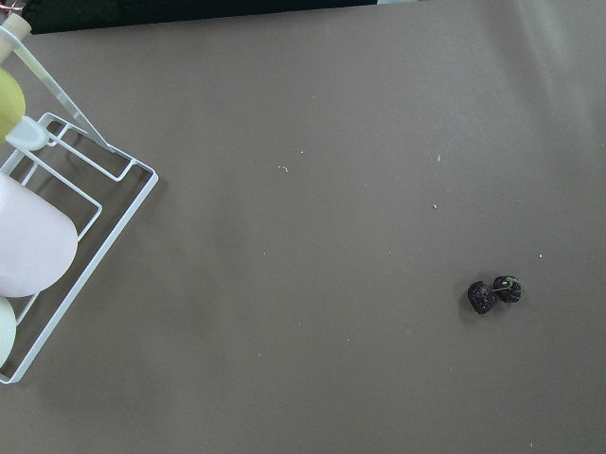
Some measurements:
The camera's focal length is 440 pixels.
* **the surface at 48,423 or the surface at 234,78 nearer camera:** The surface at 48,423.
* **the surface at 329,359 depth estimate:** 41.0 cm.
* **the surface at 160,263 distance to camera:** 42.5 cm.
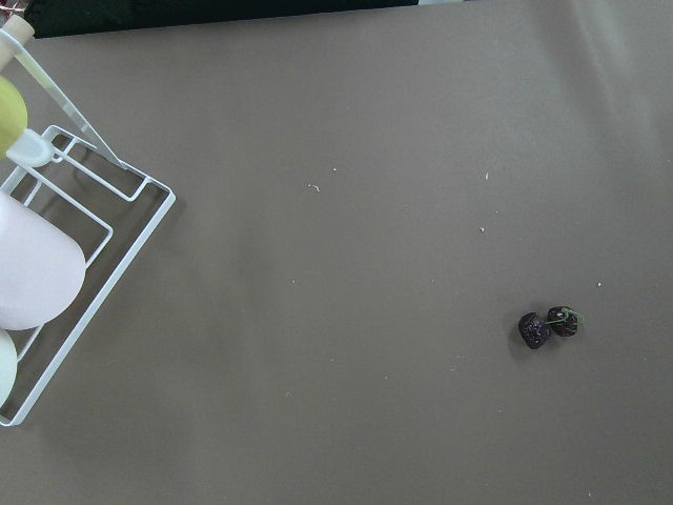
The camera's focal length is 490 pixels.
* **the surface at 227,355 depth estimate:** 41.4 cm.
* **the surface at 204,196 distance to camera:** 45.0 cm.
